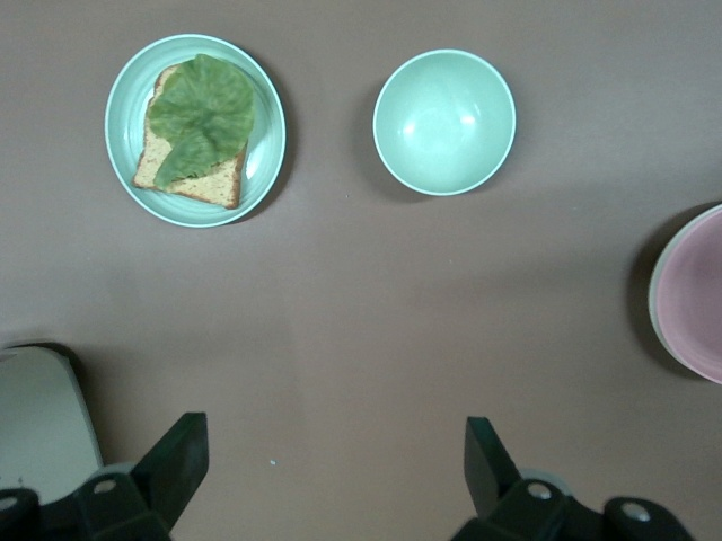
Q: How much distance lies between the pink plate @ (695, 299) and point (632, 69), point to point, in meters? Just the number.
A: 0.252
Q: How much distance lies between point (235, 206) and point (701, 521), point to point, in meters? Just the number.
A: 0.665
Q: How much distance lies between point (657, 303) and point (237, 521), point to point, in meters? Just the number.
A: 0.571
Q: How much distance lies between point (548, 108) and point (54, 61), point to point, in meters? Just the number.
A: 0.542
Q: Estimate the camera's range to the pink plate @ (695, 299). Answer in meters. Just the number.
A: 0.465
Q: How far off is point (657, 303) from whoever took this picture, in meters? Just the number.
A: 0.461
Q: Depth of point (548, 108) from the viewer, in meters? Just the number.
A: 0.457
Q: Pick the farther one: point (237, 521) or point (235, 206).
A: point (237, 521)
